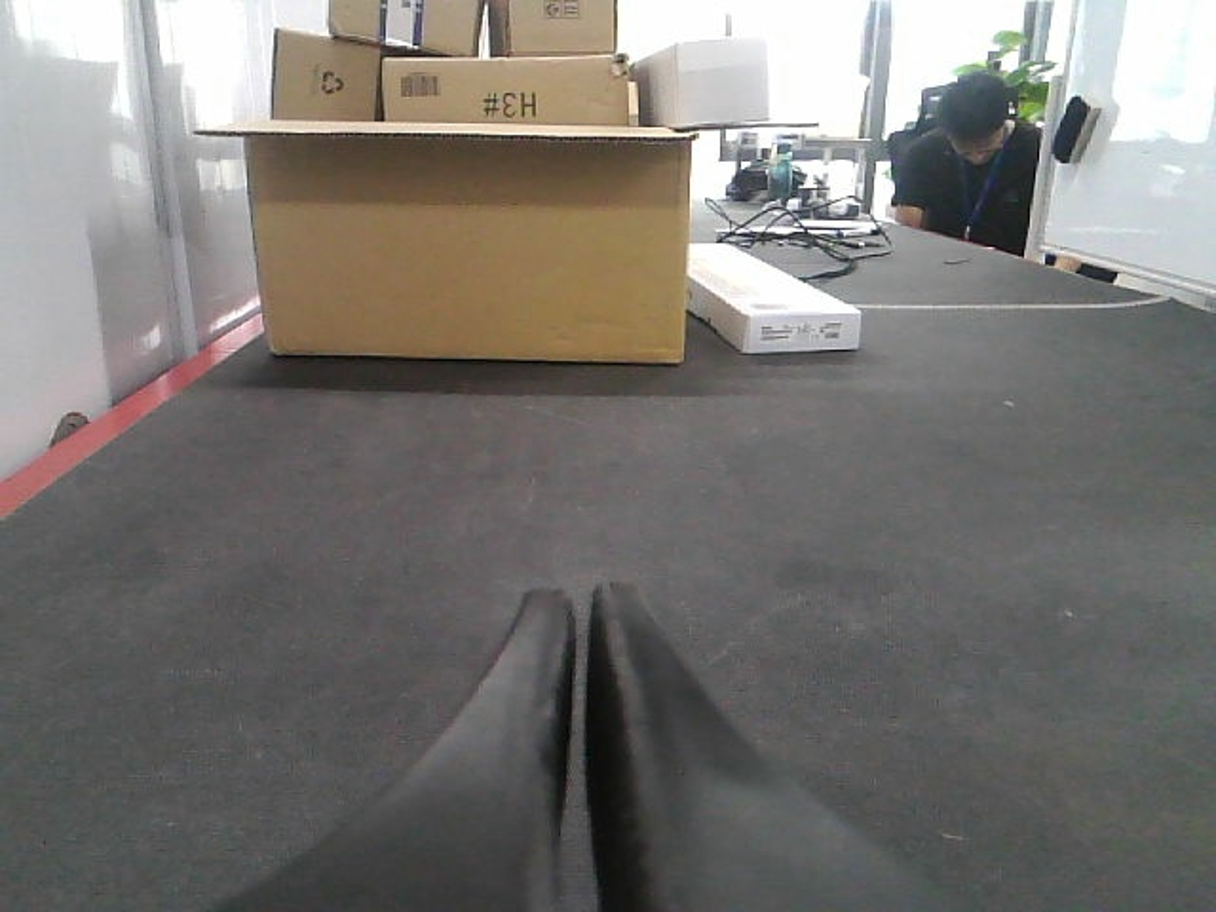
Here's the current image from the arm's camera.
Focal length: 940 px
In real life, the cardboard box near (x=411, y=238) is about forty-four centimetres long.
